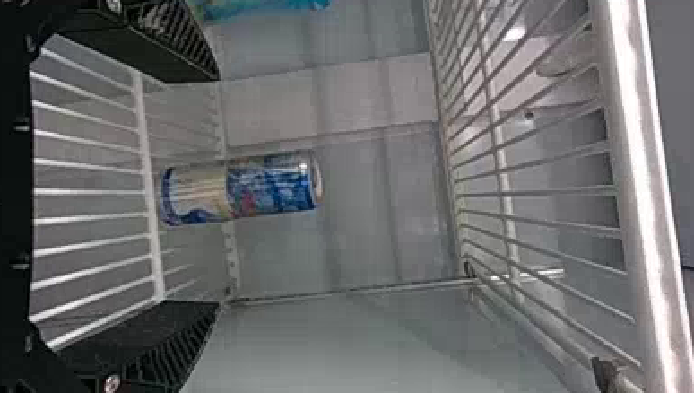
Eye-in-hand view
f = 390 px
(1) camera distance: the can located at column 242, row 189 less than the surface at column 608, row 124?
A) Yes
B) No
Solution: B)
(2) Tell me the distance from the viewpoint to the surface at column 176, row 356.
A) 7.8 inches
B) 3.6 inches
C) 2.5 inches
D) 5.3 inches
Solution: D)
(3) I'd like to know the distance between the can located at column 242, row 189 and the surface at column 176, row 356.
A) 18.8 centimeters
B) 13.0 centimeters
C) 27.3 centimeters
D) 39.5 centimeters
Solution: A)
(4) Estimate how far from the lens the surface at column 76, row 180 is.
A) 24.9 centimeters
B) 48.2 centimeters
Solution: B)
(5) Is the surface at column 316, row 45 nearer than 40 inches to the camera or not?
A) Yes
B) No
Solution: A)
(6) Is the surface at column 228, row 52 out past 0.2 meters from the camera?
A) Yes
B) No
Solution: A)
